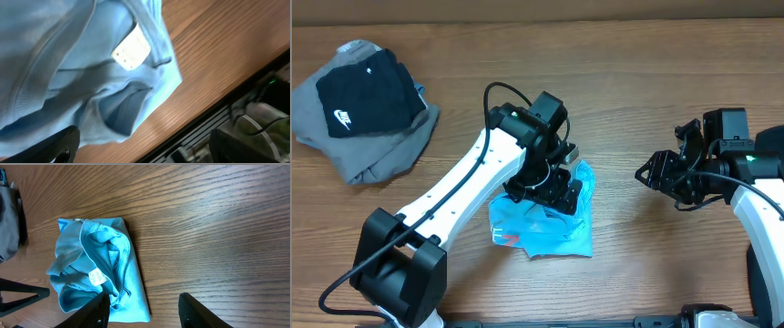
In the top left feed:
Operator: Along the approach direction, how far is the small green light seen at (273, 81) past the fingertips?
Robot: 197 mm from the fingertips.
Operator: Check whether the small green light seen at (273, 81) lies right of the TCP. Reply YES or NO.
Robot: YES
